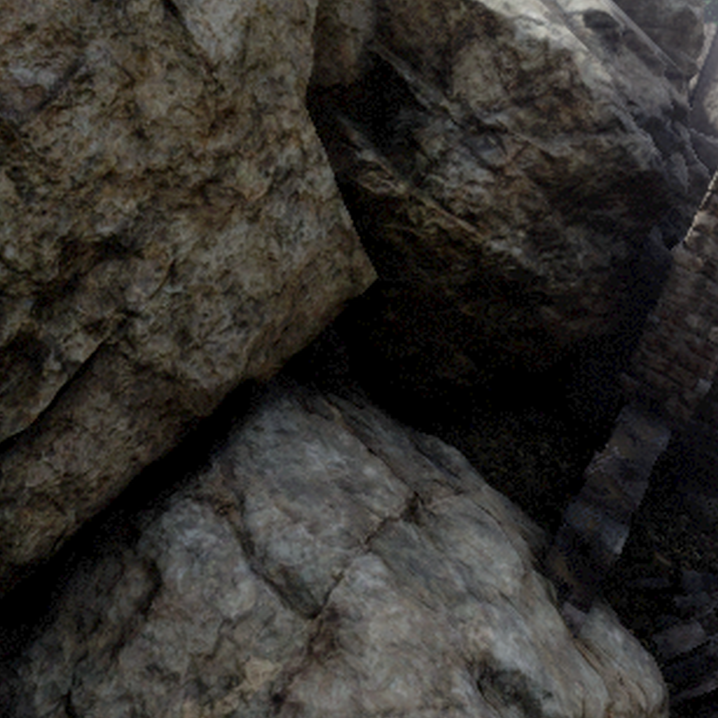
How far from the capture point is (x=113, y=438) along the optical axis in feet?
28.4

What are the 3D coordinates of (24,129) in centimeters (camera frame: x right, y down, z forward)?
(-317, -225, 732)

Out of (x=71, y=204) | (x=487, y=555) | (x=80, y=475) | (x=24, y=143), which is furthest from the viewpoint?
(x=487, y=555)

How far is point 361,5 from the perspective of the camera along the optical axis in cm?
1082

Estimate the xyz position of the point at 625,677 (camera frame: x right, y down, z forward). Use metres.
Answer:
(3.09, 3.51, 9.07)

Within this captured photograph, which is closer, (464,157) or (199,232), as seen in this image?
(199,232)

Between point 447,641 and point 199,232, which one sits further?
point 199,232

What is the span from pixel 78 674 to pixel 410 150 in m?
7.53

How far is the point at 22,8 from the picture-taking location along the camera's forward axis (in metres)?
7.18

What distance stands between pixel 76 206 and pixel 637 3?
1730cm

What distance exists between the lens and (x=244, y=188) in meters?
9.14

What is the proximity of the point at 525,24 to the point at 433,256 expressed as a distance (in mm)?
3917

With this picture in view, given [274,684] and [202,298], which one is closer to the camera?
[274,684]

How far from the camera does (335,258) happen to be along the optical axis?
10340 millimetres

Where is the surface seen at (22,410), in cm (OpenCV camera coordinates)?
(-318, 38, 792)

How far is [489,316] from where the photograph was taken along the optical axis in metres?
12.6

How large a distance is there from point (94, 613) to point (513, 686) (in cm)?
429

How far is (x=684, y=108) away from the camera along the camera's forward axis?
17.3 m

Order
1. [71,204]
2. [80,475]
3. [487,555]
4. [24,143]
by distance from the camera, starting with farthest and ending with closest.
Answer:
1. [487,555]
2. [80,475]
3. [71,204]
4. [24,143]

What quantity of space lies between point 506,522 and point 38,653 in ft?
17.7

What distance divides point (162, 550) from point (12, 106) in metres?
4.82

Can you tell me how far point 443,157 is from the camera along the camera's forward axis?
11.0 meters

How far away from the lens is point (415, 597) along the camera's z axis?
851 cm
